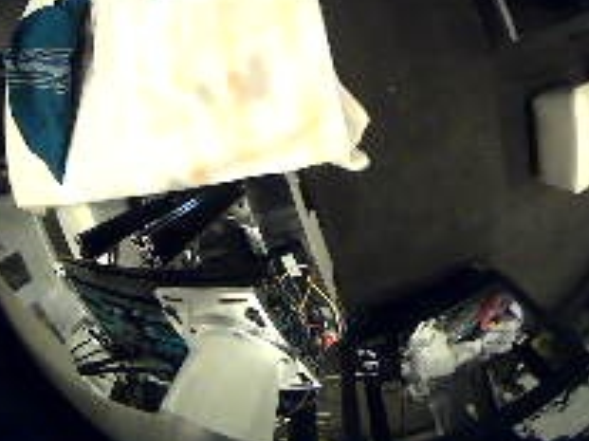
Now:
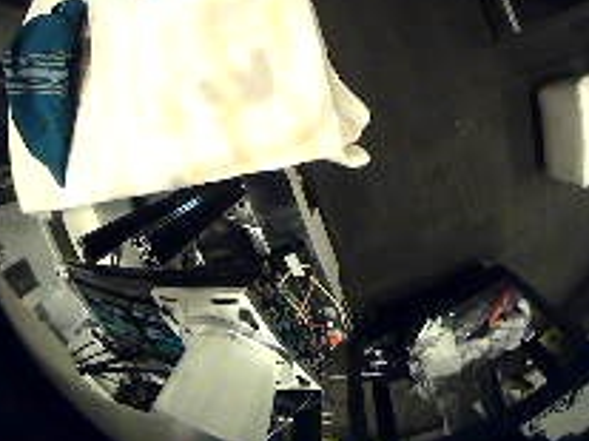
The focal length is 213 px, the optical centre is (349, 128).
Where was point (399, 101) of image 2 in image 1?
[397, 104]
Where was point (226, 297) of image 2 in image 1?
[234, 296]
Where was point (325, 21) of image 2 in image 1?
[329, 23]
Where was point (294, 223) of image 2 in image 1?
[292, 223]
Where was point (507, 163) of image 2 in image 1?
[502, 168]
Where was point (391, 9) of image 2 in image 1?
[391, 13]
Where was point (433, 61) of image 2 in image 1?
[432, 65]
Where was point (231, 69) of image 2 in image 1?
[239, 71]
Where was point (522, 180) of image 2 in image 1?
[516, 185]
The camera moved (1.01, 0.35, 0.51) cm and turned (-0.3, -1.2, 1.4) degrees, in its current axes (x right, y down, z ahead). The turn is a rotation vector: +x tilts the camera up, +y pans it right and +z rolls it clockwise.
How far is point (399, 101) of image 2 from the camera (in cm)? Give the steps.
Same point in image 1: (397, 104)
Lens distortion: small
Corrected for the turn = (397, 104) rotated by (0.3, 1.2, -1.4) degrees = (401, 102)
Parallax in x = 401 - 399 = 2 px, too small to triangulate
Estimated depth ≈ 82.4 cm
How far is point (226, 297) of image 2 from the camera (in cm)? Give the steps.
Same point in image 1: (234, 296)
Lens distortion: too large to triangulate
Estimated depth ≈ 13.3 cm
